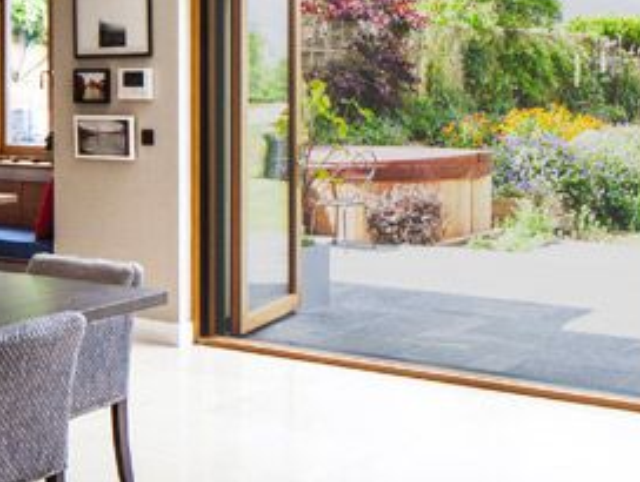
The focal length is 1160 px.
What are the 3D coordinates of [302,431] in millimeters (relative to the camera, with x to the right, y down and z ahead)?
(-66, 778, 4815)

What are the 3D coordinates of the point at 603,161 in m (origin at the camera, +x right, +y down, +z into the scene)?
(1.36, -0.38, 5.47)

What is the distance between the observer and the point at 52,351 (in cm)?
307

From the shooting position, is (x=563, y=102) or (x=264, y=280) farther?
(x=264, y=280)

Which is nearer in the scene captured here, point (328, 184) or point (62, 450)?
point (62, 450)

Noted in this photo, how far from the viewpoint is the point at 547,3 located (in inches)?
223

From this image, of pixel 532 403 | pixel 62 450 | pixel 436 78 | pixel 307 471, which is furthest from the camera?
pixel 436 78

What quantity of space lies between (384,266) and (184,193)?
1315mm

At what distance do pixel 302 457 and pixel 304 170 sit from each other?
2846 mm

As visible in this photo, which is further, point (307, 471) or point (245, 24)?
point (245, 24)

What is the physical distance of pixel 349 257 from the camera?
7080mm

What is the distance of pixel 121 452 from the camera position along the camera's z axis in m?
4.05

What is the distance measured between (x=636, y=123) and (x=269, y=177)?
2370mm

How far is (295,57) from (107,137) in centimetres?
118

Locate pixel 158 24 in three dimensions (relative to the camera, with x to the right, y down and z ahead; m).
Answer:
(-0.86, -1.17, 6.42)

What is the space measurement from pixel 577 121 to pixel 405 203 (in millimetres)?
1414

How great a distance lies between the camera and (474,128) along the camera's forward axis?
618 cm

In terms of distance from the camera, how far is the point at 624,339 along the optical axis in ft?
19.3

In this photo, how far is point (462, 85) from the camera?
627 cm

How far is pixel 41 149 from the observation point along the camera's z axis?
8.40 m

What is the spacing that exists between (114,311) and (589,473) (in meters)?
1.81

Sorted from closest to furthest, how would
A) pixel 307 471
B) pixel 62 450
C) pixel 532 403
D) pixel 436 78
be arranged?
pixel 62 450
pixel 307 471
pixel 532 403
pixel 436 78

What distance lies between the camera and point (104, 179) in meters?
6.75
